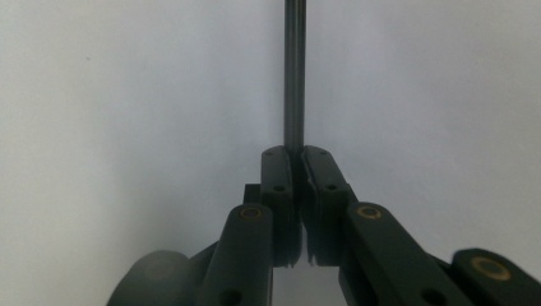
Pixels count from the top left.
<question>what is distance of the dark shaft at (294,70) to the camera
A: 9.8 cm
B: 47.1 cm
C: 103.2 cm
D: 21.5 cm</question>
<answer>A</answer>
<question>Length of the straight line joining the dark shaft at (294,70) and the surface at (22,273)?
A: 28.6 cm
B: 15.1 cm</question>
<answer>B</answer>
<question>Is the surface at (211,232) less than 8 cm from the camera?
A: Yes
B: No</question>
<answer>B</answer>
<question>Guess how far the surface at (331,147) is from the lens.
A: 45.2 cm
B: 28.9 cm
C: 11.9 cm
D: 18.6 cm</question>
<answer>C</answer>
